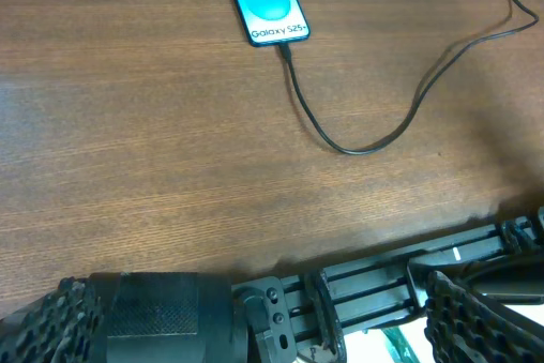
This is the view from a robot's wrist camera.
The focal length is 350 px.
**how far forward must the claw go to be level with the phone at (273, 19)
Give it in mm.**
370 mm

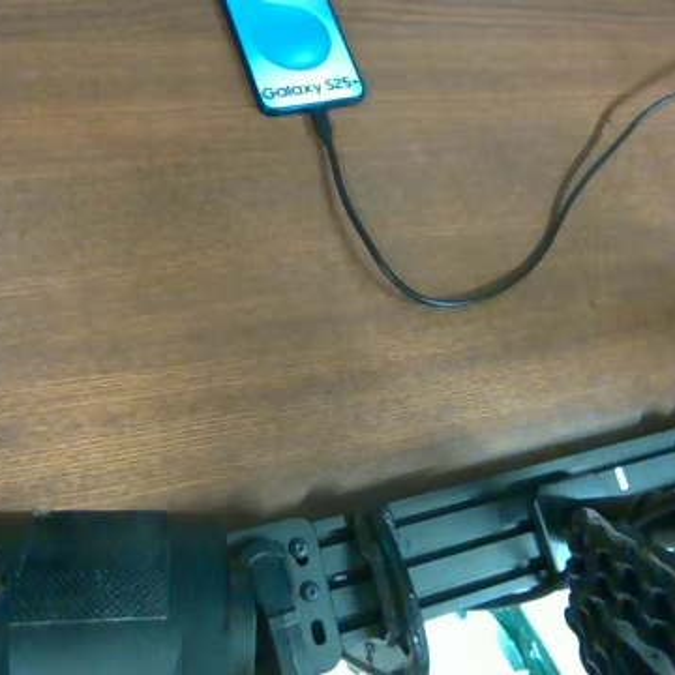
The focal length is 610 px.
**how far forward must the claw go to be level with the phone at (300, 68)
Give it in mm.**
370 mm

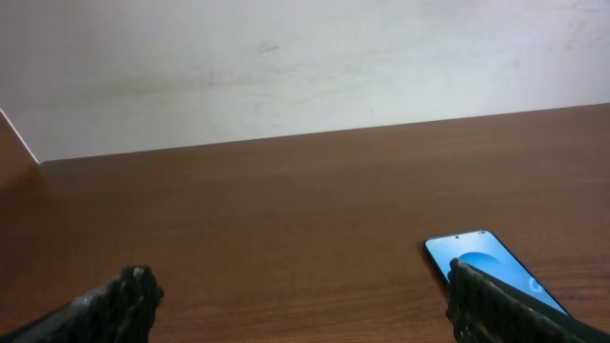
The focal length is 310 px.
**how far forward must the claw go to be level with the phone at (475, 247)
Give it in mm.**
177 mm

